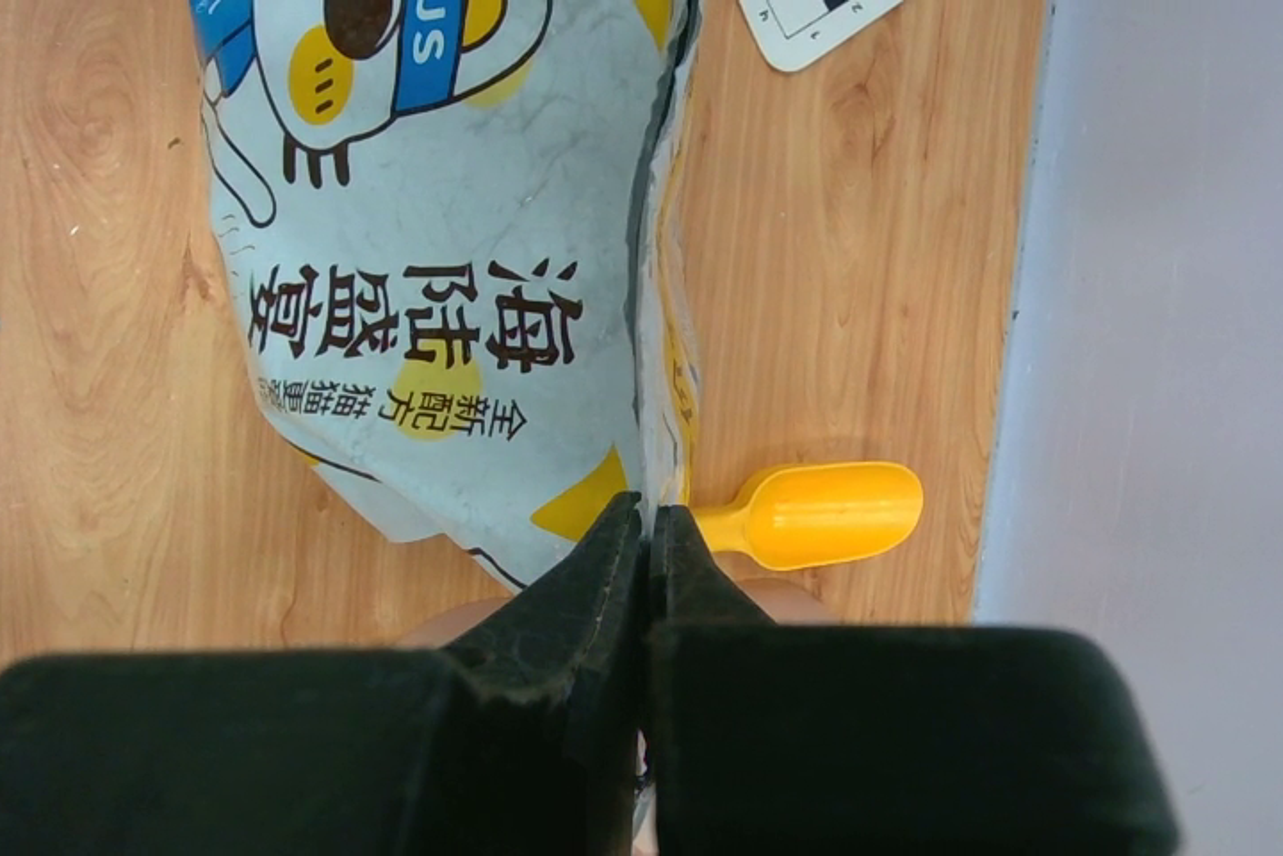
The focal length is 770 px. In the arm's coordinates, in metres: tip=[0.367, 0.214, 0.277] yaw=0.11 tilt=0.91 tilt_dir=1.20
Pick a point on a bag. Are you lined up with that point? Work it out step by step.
Bag: pixel (446, 182)
Going straight down, the gripper lands at: (404, 419)
Offset right in the picture ≈ -0.027 m, after correcting for the viewing angle (in raw pixels, the point is right of the landing spot)
Offset up in the picture ≈ 0.069 m
Picture right, in the arm's axes = (cos(yaw), sin(yaw)) = (cos(0.11), sin(0.11)) = (0.994, 0.110)
Picture up, in the arm's axes = (-sin(yaw), cos(yaw)) = (-0.110, 0.994)
Move = offset right × picture right + offset up × picture up = -0.027 × (0.994, 0.110) + 0.069 × (-0.110, 0.994) = (-0.034, 0.066) m
Target = tip + move = (0.367, 0.214) + (-0.034, 0.066) = (0.333, 0.280) m
Length of the move = √((-0.034)² + 0.066²) = 0.074 m
Lined up (within 0.02 m)? 0.074 ≥ 0.02, so no
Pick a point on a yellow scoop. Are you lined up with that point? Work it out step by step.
Yellow scoop: pixel (829, 512)
Going straight down, the gripper lands at: (404, 419)
Offset right in the picture ≈ 0.219 m
Offset up in the picture ≈ -0.061 m
Picture right, in the arm's axes = (cos(yaw), sin(yaw)) = (cos(0.11), sin(0.11)) = (0.994, 0.110)
Picture up, in the arm's axes = (-sin(yaw), cos(yaw)) = (-0.110, 0.994)
Move = offset right × picture right + offset up × picture up = 0.219 × (0.994, 0.110) + (-0.061) × (-0.110, 0.994) = (0.224, -0.037) m
Target = tip + move = (0.367, 0.214) + (0.224, -0.037) = (0.591, 0.177) m
Length of the move = √(0.224² + (-0.037)²) = 0.227 m
Lined up (within 0.02 m)? 0.227 ≥ 0.02, so no
